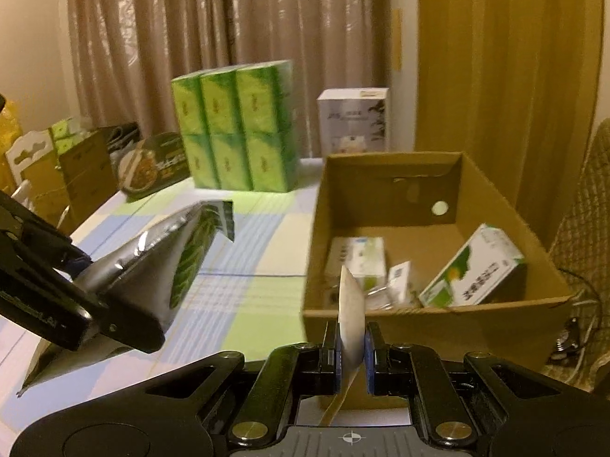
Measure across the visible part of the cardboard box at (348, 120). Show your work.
Actual size ≈ 13.7 cm
Edges: (319, 123), (388, 118)
Apparent size = √((388 - 319)² + (123 - 118)²) = 69 px
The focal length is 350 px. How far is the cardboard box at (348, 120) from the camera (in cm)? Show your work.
Distance = focal length × actual size / apparent size = 350 × 13.7 / 69 = 69.5 cm
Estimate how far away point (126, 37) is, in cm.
129.7
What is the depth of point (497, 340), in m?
0.25
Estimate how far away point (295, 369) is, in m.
0.08
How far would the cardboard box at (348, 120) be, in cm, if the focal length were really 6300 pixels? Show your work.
Distance = focal length × actual size / apparent size = 6300 × 13.7 / 69 = 1250.9 cm
